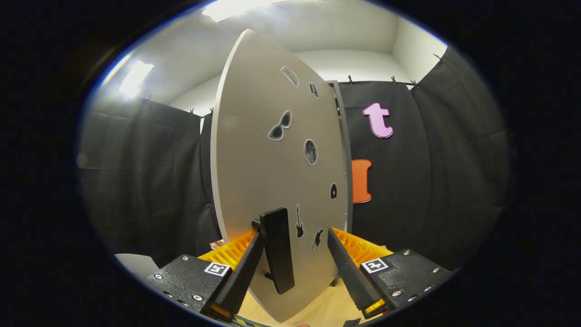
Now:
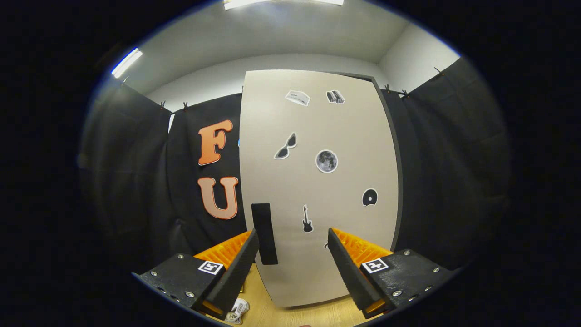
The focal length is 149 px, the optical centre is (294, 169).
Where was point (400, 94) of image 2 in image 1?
[409, 85]
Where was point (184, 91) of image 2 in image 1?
[206, 96]
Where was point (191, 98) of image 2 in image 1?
hidden
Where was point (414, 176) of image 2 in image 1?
[421, 170]
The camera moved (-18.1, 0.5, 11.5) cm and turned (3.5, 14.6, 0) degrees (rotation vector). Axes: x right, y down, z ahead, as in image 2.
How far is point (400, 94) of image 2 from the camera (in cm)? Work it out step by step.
In image 1: (409, 85)
Lens distortion: too large to triangulate
Estimated depth ≈ 80.7 cm
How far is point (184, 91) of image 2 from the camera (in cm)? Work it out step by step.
In image 1: (206, 96)
Lens distortion: too large to triangulate
Estimated depth ≈ 116.1 cm
